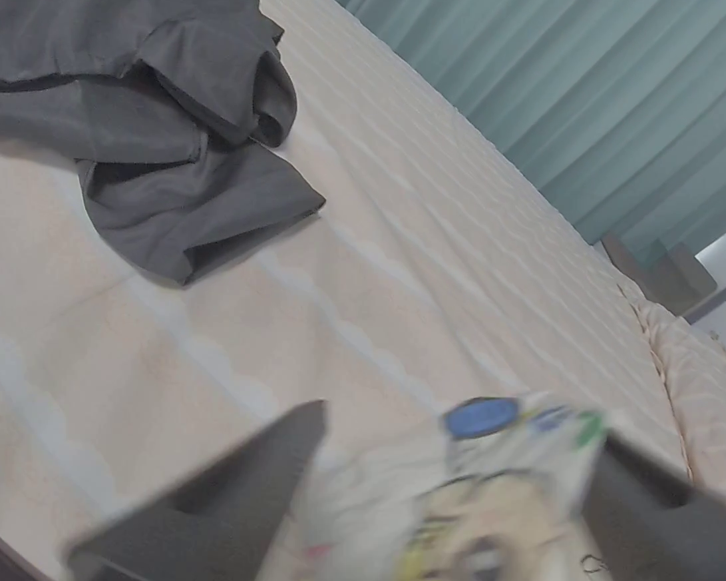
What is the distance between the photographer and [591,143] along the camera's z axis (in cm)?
100.8

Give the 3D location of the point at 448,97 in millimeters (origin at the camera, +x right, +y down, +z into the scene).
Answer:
(307, -721, 1133)

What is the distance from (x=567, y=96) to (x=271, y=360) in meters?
1.297

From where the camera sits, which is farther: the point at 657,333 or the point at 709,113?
the point at 709,113

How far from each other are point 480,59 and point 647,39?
62.1 cm

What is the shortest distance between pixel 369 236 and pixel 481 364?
146 mm

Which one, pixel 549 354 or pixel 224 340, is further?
pixel 549 354

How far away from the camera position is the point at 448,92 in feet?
3.678

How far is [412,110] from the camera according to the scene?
0.606 metres

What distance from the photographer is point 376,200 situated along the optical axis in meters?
0.339

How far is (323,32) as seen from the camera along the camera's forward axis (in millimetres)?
571

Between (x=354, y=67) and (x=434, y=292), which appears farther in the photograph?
(x=354, y=67)

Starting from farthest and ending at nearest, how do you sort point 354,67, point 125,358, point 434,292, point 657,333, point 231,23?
1. point 657,333
2. point 354,67
3. point 434,292
4. point 231,23
5. point 125,358

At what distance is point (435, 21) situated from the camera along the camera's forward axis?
98.9cm

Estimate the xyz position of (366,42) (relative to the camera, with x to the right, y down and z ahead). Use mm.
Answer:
(-11, -605, 720)

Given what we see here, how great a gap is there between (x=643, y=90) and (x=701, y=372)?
3.205ft

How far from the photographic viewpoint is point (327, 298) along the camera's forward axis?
9.22 inches

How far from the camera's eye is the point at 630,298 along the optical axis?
0.745 metres

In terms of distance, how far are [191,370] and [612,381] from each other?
20.66 inches

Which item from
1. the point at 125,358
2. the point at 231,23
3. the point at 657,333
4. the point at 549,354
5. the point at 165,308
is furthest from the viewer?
the point at 657,333

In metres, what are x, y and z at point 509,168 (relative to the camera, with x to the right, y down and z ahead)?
(0.387, -0.320, 0.822)

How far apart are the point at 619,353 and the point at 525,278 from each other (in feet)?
0.895

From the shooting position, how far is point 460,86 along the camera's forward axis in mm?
1089
